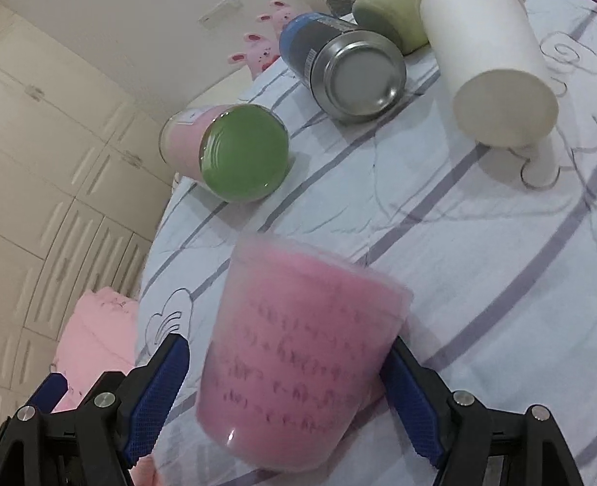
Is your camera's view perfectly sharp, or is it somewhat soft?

The view is somewhat soft, with fine details slightly blurred.

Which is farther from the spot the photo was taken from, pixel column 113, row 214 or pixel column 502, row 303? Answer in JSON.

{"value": "pixel column 113, row 214"}

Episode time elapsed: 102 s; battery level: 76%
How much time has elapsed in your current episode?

102 s have elapsed in the current episode.

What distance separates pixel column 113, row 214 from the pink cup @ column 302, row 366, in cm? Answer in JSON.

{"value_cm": 187.6}

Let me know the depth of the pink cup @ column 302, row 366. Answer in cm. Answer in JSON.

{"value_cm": 8.1}

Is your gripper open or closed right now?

Your gripper is open, with its two fingers spread apart.

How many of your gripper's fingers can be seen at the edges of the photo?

Two fingers

